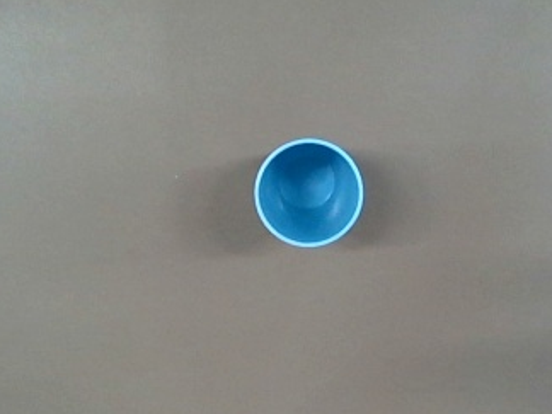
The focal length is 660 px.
- Report the depth value at the point at 19,413. Report lengths in m. Reply in plain English.
- Roughly 0.622 meters.
- The point at 99,161 is how far from the camera? Report lengths in m. Reply in plain English.
- About 0.588 meters.
- the camera and the point at 229,215 less than 0.29 meters apart? Write 1 for yes and 0 for no.
- 0
